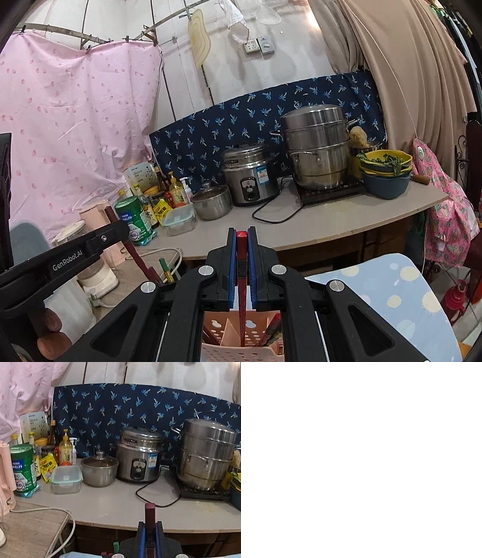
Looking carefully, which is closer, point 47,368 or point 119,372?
point 47,368

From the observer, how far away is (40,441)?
888 millimetres

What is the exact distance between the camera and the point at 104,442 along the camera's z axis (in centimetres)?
110.4

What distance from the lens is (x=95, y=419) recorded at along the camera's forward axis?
1.049 meters

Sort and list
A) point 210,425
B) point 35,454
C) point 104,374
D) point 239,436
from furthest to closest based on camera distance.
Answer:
1. point 104,374
2. point 239,436
3. point 35,454
4. point 210,425

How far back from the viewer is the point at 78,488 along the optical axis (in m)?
0.709

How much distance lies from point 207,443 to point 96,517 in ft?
1.781

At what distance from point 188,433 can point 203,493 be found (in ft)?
0.971

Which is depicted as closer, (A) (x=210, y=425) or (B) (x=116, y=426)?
(A) (x=210, y=425)

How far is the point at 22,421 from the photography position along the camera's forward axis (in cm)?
81.1

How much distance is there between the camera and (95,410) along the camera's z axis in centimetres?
102.3

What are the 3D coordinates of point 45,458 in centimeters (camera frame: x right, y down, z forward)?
(-40.4, -1.7, 82.0)

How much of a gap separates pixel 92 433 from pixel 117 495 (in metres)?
0.542

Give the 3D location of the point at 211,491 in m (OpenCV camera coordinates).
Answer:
(0.446, 0.149, 0.706)

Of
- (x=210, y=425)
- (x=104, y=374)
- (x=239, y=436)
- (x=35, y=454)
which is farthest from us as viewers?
(x=104, y=374)

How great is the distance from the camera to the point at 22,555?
32.5 centimetres

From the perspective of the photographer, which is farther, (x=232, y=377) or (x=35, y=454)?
(x=232, y=377)

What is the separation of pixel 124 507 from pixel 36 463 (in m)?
0.508

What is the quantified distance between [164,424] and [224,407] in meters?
0.440

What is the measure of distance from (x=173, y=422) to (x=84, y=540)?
2.754ft

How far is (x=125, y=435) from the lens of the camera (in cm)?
79.7

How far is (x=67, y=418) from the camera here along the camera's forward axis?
1.068m

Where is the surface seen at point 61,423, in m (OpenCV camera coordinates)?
(-0.415, -0.262, 1.076)
